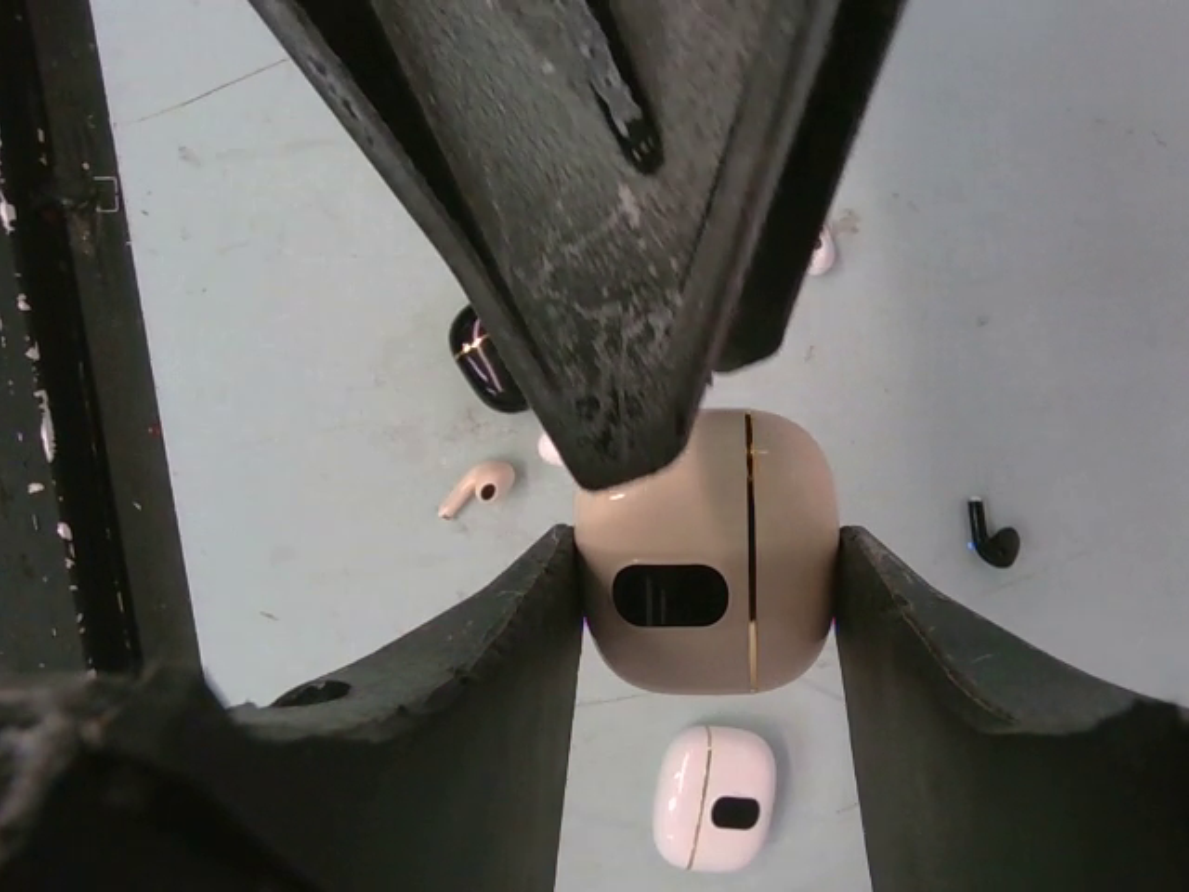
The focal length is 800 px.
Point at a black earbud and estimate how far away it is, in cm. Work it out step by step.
Position in the image: (998, 547)
Endpoints: (968, 517), (1015, 559)
Span in the image = √((1015 - 968)² + (559 - 517)²) = 63 px
Physical span ≈ 2.6 cm
Depth = focal length · physical span / span in the image = 800 · 2.6 / 63 = 33.0 cm
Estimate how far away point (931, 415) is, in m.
0.34
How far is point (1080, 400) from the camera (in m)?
0.35
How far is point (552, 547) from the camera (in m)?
0.13
